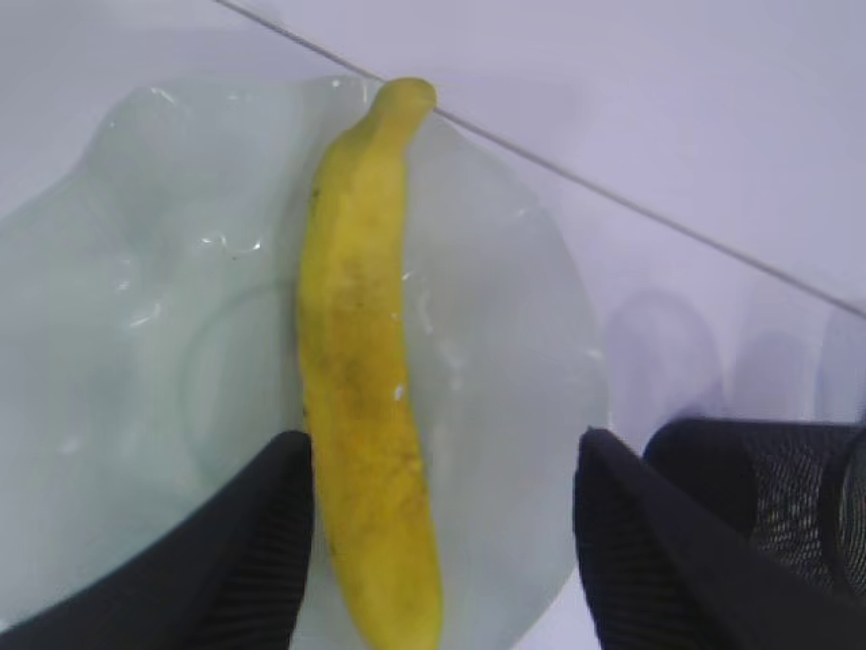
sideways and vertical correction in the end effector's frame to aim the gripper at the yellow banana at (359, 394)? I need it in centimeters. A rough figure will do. 3 cm to the left, then 5 cm down
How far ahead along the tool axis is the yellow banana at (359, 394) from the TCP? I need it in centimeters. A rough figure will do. 11 cm
